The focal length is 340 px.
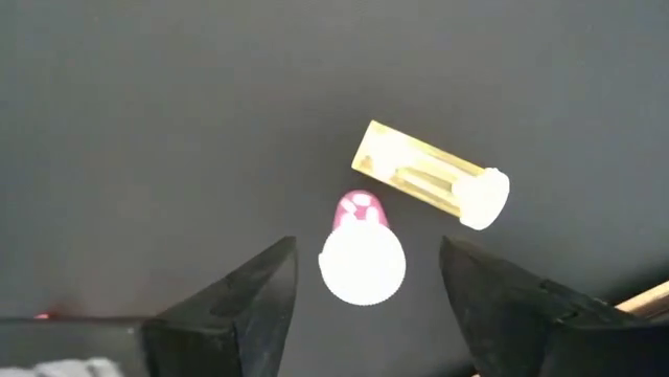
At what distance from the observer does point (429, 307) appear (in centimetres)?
18.2

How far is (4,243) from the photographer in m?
0.184

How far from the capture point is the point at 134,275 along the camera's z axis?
18.6cm

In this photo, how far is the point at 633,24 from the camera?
5.74 inches

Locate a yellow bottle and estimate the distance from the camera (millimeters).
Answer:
(429, 179), 146 millimeters

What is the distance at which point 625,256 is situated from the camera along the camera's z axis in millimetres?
169

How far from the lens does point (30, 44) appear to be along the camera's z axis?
6.28 inches

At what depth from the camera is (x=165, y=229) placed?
7.04 inches

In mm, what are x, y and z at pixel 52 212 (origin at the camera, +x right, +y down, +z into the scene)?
(-152, 12, 179)

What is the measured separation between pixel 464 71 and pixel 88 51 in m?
0.178

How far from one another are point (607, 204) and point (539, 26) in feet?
0.301

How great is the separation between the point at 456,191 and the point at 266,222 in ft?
0.310

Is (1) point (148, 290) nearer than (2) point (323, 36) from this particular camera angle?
No

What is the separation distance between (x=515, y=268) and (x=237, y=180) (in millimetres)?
132

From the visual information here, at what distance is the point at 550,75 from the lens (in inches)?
5.99

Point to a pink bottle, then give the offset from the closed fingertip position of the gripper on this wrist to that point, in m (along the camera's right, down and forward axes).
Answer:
[360, 260], offset (-0.003, 0.004, 0.002)

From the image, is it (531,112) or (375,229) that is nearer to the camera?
(375,229)

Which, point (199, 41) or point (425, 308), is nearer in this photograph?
point (199, 41)

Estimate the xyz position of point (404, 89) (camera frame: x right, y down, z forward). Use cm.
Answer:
(3.2, -4.7, 15.7)
